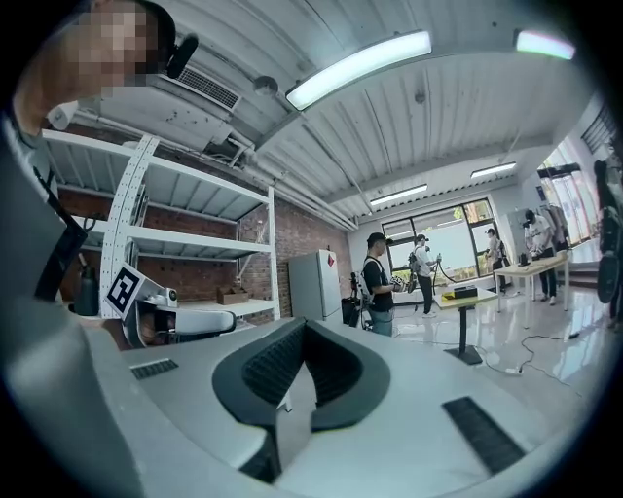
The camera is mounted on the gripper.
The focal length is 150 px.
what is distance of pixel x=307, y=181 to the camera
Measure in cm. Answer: Estimated at 255 cm.
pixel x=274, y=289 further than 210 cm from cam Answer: No.
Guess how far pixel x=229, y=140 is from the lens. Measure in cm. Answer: Its depth is about 116 cm.
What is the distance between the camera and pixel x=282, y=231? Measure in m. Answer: 2.24 m from the camera.
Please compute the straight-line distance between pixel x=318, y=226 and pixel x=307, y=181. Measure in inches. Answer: I get 41 in.
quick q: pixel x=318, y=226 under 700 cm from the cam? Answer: Yes.
